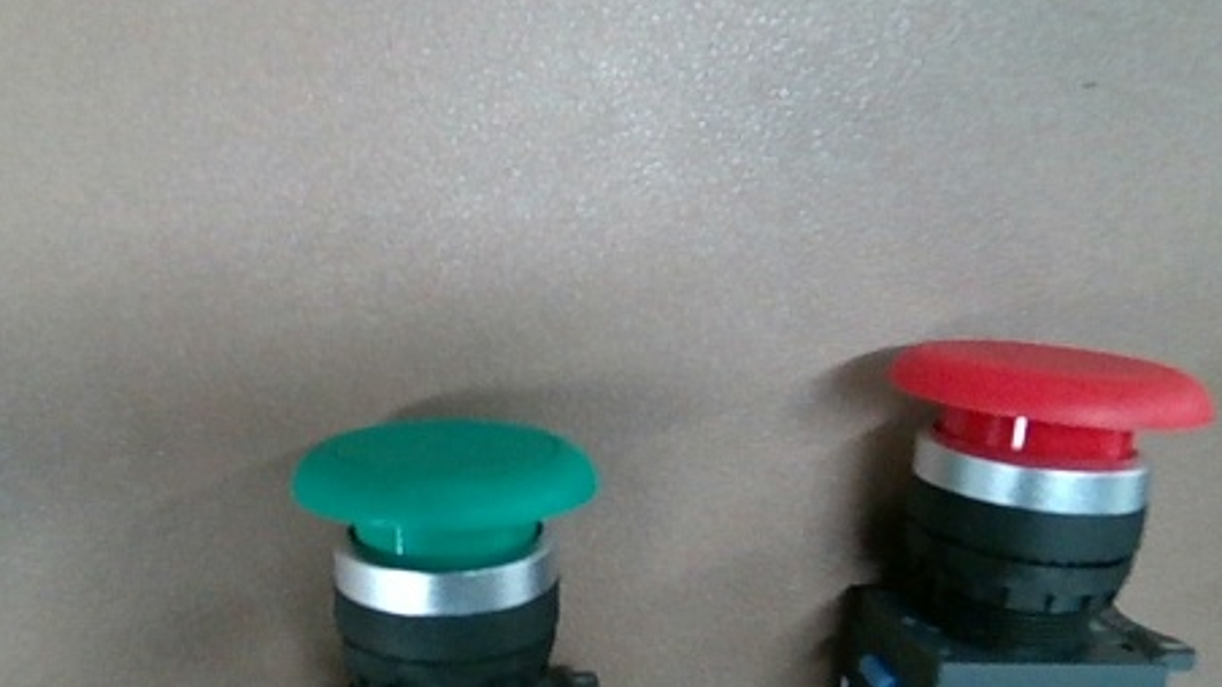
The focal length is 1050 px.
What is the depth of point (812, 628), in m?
0.156
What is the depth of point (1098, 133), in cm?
14.7
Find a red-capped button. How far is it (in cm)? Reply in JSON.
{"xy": [1036, 404], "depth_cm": 12.1}
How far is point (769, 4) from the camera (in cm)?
14.1
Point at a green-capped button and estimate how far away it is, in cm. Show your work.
Location: (436, 496)
Edges: (296, 494), (593, 494)
Apparent size = 593 − 296 = 297 px
Physical size ≈ 3.6 cm
Distance = focal length × physical size ÷ apparent size = 1050 × 3.6 ÷ 297 = 12.7 cm
